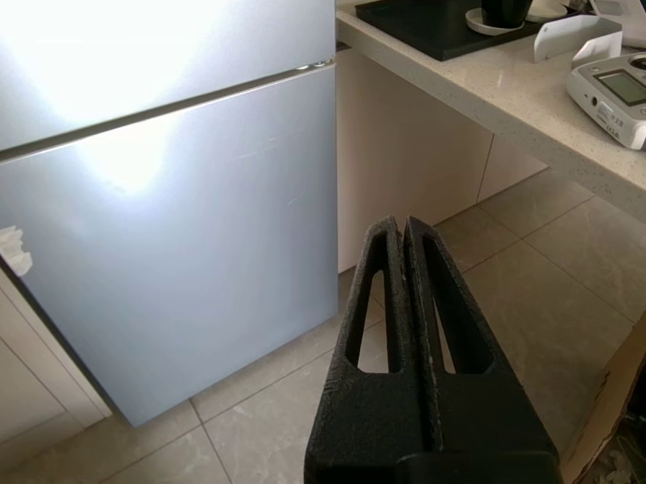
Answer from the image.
Input: Point 61,255 or point 460,125: which one is farther away from the camera?
Output: point 460,125
Input: Tell me how far into the scene point 130,55 sits, measured from the camera.
Output: about 673 millimetres
Input: point 316,200 or point 27,212 nearer to camera
Output: point 27,212
Input: Where along the depth axis is point 272,187, counting from the camera?
Output: about 951 millimetres
